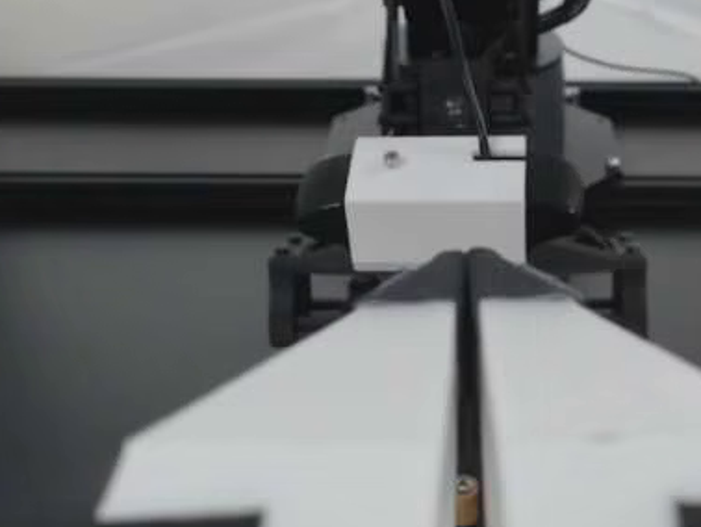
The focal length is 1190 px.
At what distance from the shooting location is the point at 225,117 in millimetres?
934

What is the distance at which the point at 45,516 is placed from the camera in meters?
0.551

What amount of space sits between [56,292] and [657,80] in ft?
1.678

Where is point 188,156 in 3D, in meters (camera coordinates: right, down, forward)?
(-0.117, -0.078, 0.873)

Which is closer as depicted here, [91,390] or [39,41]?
[91,390]

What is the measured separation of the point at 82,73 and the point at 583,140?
43.0cm

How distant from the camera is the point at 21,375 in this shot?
0.649 m

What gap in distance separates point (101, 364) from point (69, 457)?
0.250 ft

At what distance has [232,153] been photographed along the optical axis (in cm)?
87.5

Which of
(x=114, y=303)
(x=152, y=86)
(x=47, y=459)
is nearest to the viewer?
(x=47, y=459)

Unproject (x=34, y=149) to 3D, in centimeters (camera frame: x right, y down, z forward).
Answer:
(-23.2, -8.5, 90.2)

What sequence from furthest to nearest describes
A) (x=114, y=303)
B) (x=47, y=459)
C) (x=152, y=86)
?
(x=152, y=86)
(x=114, y=303)
(x=47, y=459)

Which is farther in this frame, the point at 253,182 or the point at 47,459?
the point at 253,182

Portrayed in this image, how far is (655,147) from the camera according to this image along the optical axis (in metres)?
0.847

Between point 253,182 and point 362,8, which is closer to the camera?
point 253,182

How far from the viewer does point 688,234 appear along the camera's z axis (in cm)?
73.4

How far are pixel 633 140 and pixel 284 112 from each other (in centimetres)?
27.2

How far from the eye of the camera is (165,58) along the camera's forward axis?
99.1 centimetres

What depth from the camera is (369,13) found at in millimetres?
959

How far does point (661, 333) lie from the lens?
25.22 inches

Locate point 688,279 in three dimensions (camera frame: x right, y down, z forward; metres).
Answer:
(0.200, 0.010, 0.688)

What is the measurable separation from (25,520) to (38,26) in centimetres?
54.6

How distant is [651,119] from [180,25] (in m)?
0.387
